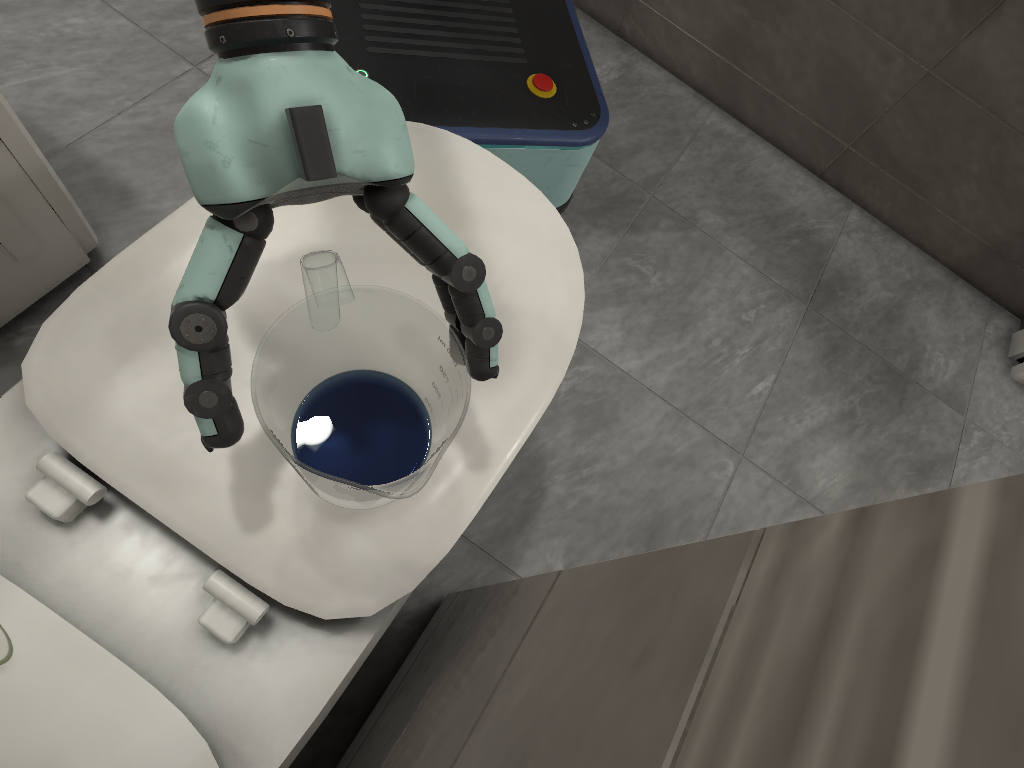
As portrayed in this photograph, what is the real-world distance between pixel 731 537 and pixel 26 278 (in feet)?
3.099

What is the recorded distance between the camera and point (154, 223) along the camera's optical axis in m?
0.906

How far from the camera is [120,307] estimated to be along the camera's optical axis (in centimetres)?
44.1

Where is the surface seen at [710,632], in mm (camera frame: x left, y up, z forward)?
(-61, -76, 174)

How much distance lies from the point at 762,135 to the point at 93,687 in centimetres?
155.0

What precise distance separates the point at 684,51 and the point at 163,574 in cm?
144.4

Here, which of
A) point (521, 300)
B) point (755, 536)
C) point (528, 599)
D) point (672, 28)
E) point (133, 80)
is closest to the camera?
point (755, 536)

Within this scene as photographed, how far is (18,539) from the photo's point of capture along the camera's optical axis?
15.91 inches

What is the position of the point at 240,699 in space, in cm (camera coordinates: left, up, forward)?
(19.3, -22.5, 40.2)

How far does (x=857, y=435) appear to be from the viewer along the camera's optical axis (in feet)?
3.635

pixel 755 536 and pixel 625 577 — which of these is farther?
pixel 625 577

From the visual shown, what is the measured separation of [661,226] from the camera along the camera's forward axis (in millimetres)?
1181

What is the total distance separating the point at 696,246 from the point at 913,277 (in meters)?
0.571

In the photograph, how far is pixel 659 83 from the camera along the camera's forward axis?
134.9 cm

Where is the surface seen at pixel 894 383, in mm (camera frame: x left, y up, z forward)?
(-801, 1, 1184)

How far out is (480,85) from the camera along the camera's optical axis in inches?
33.03

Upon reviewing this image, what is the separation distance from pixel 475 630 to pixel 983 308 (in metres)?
1.492

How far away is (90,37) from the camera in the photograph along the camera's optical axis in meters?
1.002

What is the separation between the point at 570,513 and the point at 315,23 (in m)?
0.766

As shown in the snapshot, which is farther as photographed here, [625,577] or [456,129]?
[456,129]

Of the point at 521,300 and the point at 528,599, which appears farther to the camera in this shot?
the point at 521,300

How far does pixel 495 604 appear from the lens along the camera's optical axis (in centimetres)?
47.7

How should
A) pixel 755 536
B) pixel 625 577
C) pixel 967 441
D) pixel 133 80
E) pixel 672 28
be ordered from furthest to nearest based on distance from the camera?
pixel 672 28
pixel 967 441
pixel 133 80
pixel 625 577
pixel 755 536
